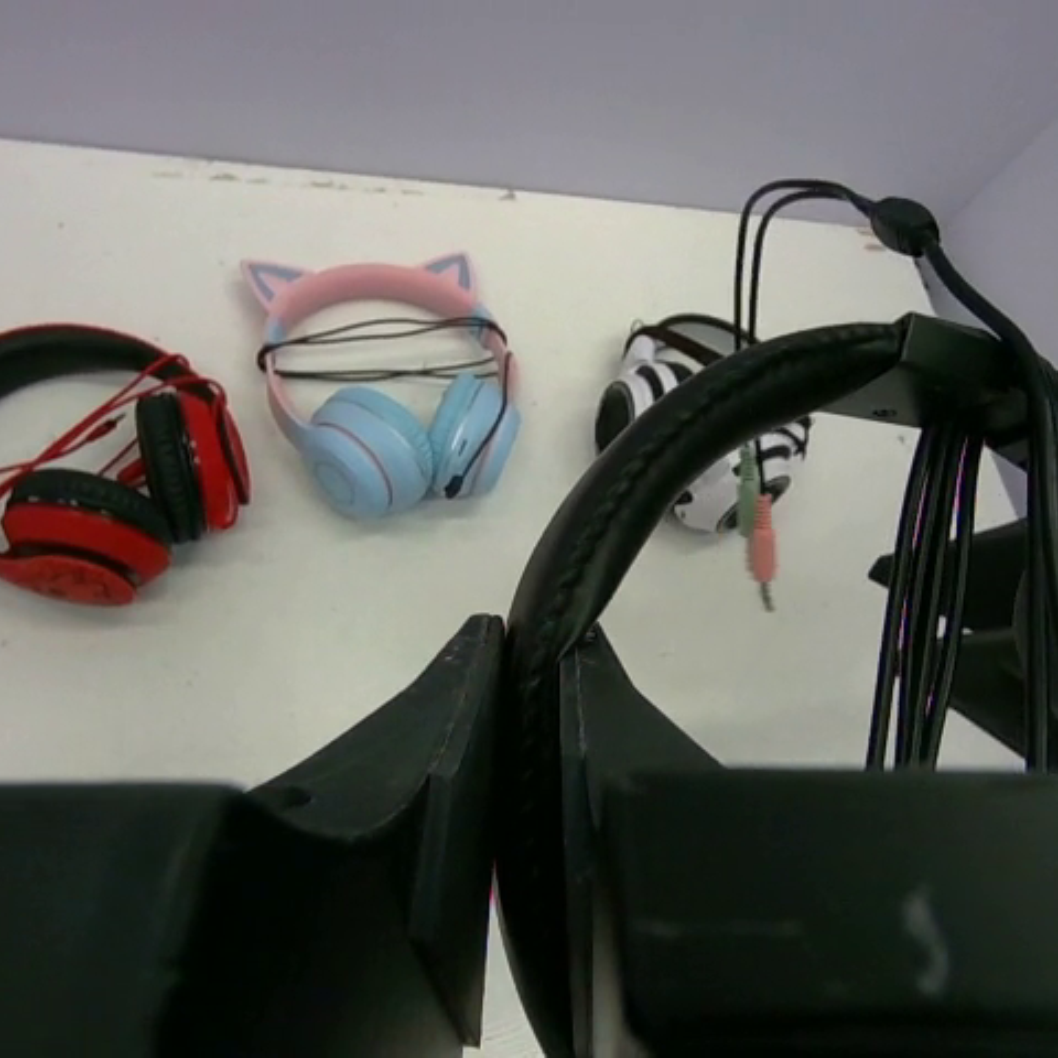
Set down on a tray, which would leave more free space on it, the ear cup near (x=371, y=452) or the headphones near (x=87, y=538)? Answer: The ear cup.
Would it be wrong to call the headphones the smaller one compared with the ear cup? Answer: Yes.
If you cut the photo vertically between the headphones and the ear cup, would the ear cup be on the left-hand piece? Answer: No.
Suppose a coordinate system puts the ear cup at a lower x than the headphones. Toward which image side, right or left, does x increase? Answer: Left.
